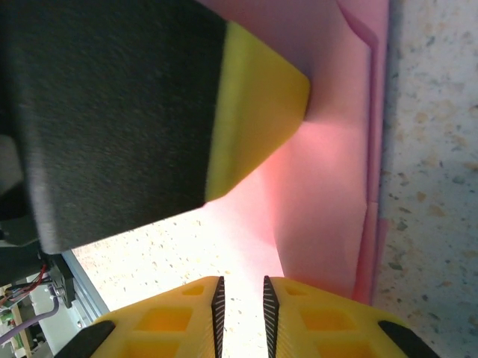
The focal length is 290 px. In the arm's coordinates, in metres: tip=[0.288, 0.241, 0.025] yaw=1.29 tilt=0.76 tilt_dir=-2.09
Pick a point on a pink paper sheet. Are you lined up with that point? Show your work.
Pink paper sheet: pixel (306, 208)
Where the gripper would land if lowered straight down: (280, 265)
Error right in the image ≈ 0.010 m
Error up in the image ≈ 0.025 m
Image right, in the arm's axes = (cos(yaw), sin(yaw)) = (cos(1.29), sin(1.29)) = (0.277, 0.961)
Image up, in the arm's axes = (-sin(yaw), cos(yaw)) = (-0.961, 0.277)
Move = error right × image right + error up × image up = 0.010 × (0.277, 0.961) + 0.025 × (-0.961, 0.277) = (-0.021, 0.017) m
Goal = tip + move = (0.288, 0.241) + (-0.021, 0.017) = (0.267, 0.258) m
Distance to move = √((-0.021)² + 0.017²) = 0.027 m
Lined up (within 0.02 m)? 0.027 ≥ 0.02, so no
